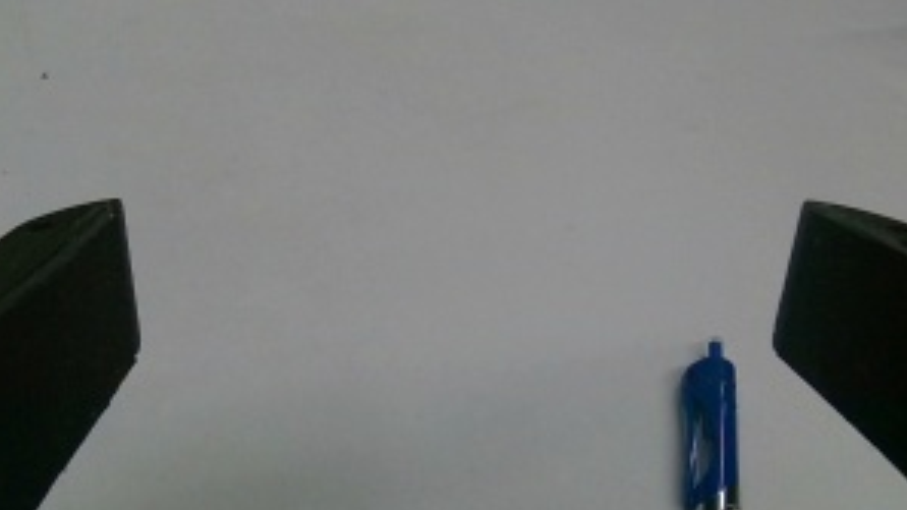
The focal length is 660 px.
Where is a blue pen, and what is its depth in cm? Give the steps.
Position in the image: (710, 484)
Edges: (684, 462), (733, 460)
Size in pixels = sqrt((733 - 684)^2 + (462 - 460)^2) = 49 px
True size: about 1.3 cm
Distance = focal length * true size / size in pixels = 660 * 1.3 / 49 = 17.5 cm
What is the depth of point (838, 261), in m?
0.084
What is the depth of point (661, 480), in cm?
18.6
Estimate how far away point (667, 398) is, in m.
0.206
